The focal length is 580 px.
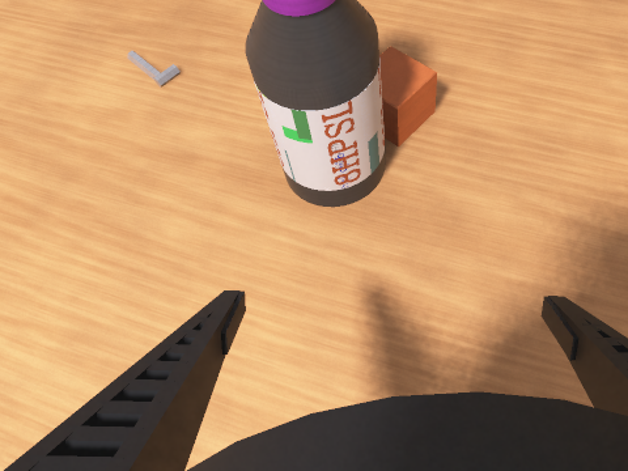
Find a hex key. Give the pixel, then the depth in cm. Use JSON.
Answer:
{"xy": [153, 71], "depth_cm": 34.9}

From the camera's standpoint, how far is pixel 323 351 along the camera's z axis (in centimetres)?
25.5

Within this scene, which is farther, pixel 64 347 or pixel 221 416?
pixel 64 347

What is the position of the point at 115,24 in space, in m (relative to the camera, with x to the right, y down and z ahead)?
(-0.128, -0.137, 0.384)

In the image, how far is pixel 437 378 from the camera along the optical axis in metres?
0.24

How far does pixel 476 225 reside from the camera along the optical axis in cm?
27.4

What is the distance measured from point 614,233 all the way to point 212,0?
285 mm

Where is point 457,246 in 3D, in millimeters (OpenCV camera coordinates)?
(68, 5, 270)

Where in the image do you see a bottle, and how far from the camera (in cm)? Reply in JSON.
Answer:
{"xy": [321, 96], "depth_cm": 22.2}

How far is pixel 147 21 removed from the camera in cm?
38.1

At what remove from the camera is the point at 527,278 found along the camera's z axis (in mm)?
257

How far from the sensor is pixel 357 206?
28.9 centimetres

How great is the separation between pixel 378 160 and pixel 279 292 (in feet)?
0.26

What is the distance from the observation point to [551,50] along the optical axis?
1.056 ft

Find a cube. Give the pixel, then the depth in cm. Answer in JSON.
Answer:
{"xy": [406, 94], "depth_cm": 28.0}

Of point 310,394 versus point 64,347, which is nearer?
point 310,394

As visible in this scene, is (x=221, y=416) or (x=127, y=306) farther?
(x=127, y=306)

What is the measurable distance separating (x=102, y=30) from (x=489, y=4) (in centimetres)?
24.7

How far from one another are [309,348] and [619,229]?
15.5 cm

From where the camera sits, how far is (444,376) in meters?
0.24
